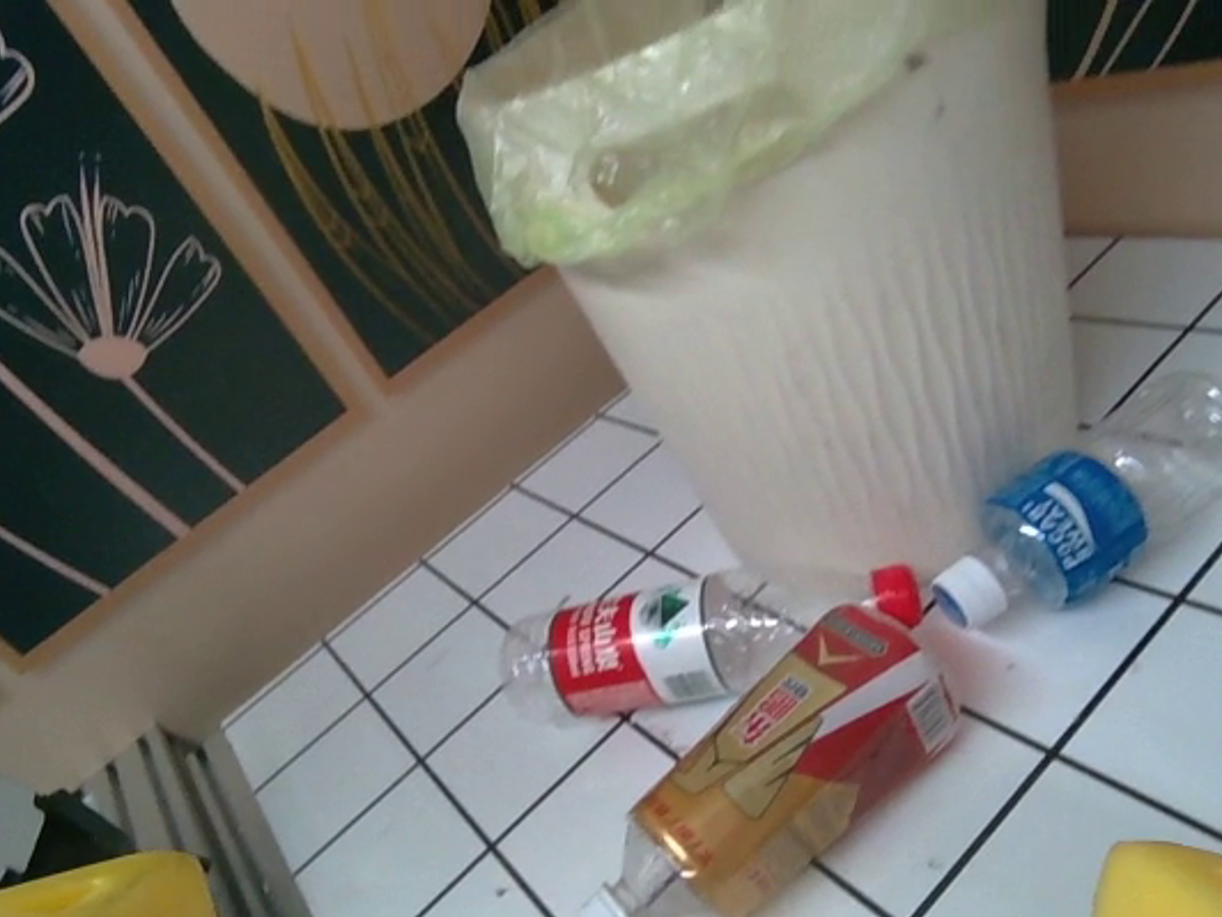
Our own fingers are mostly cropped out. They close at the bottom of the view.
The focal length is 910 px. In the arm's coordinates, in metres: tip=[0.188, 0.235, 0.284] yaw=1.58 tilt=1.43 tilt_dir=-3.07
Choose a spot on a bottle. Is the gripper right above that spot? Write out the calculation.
Bottle: at (1062, 529)
Spot straight below the gripper: below the picture
Offset right in the picture ~ 0.114 m
Offset up in the picture ~ 0.278 m
Picture right, in the arm's axes = (cos(yaw), sin(yaw)) = (cos(1.58), sin(1.58)) = (-0.009, 1.000)
Picture up, in the arm's axes = (-sin(yaw), cos(yaw)) = (-1.000, -0.009)
Move = offset right * picture right + offset up * picture up = 0.114 * (-0.009, 1.000) + 0.278 * (-1.000, -0.009) = (-0.279, 0.111) m
New position = tip + move = (0.188, 0.235) + (-0.279, 0.111) = (-0.091, 0.346) m
Length of the move = sqrt((-0.279)**2 + 0.111**2) = 0.300 m
Lined up (within 0.02 m)? 0.300 >= 0.02, so no
